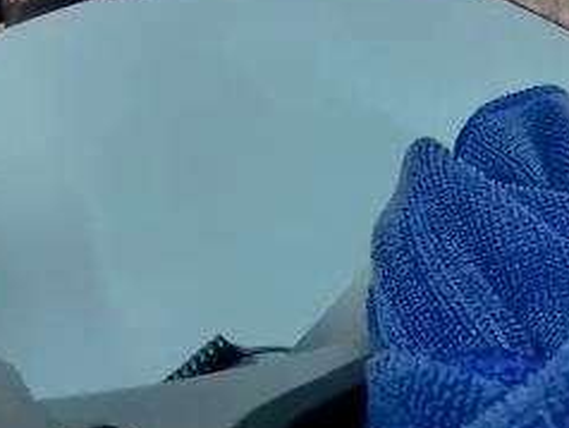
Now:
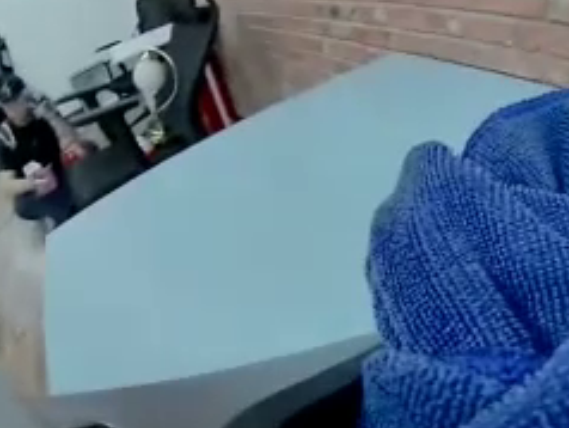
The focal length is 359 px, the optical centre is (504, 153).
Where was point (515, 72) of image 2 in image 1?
[523, 2]
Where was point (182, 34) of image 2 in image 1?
out of view
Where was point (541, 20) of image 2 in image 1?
out of view
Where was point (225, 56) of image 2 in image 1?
out of view
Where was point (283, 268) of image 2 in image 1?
[262, 102]
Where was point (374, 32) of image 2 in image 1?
out of view
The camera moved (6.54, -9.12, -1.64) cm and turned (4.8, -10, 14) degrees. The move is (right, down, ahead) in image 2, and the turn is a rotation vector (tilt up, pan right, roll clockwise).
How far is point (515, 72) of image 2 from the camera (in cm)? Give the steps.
In image 1: (523, 2)
Lens distortion: too large to triangulate
Depth by eye ≈ 69.3 cm
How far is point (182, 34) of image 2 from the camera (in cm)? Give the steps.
In image 1: out of view, so can't triangulate
Depth by eye ≈ 118.9 cm
